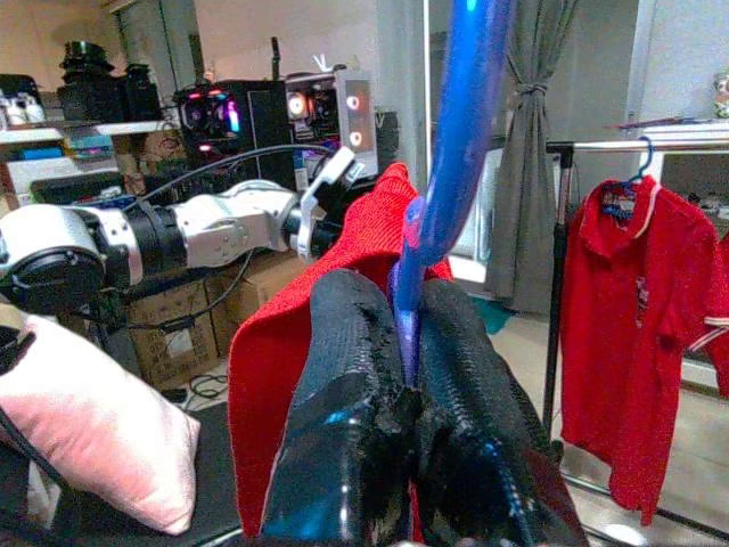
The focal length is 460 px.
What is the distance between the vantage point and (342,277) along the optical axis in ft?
0.28

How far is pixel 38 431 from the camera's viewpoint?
2.312ft

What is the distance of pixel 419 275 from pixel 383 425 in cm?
2.5

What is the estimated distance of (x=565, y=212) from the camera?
3.079 feet

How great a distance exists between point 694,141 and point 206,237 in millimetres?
863

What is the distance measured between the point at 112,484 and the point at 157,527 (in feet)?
0.34

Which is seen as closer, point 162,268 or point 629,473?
point 162,268

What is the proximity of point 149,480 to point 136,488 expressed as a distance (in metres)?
0.02

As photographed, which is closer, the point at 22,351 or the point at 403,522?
the point at 403,522

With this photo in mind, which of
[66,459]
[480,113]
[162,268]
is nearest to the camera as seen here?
[480,113]

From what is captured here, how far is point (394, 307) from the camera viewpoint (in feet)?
0.27

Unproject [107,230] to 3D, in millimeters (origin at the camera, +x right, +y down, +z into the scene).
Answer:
(-207, -31, 366)

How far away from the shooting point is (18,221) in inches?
13.09

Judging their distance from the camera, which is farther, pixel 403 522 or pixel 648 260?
pixel 648 260

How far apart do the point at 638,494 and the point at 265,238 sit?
2.908 feet

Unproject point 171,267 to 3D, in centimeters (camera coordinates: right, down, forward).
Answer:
(-17.0, -0.2, 40.2)

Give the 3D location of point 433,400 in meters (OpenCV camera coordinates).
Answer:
(0.010, 0.019, 0.065)

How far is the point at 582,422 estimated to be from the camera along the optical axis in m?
1.03

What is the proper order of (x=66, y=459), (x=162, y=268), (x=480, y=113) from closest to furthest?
1. (x=480, y=113)
2. (x=162, y=268)
3. (x=66, y=459)

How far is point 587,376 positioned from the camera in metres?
1.01

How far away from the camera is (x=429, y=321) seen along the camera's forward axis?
77 millimetres

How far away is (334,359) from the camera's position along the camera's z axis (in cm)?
6.6

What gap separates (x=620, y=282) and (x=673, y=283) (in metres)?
0.12
